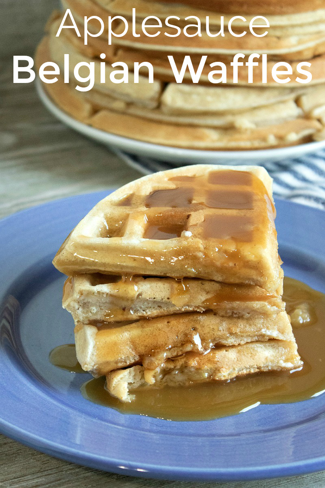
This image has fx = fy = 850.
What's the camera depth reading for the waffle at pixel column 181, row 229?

Roughly 0.388 meters

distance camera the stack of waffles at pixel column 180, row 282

Roughly 0.375 meters

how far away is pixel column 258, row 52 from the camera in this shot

Roughly 0.552 meters

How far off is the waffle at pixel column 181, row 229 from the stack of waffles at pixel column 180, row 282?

Roughly 0.027 meters

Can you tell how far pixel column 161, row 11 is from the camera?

Roughly 0.565 meters

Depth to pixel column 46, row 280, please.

Roughly 0.458 meters

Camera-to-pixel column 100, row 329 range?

Roughly 0.384 meters

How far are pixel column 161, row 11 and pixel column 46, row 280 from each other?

Roughly 0.213 meters

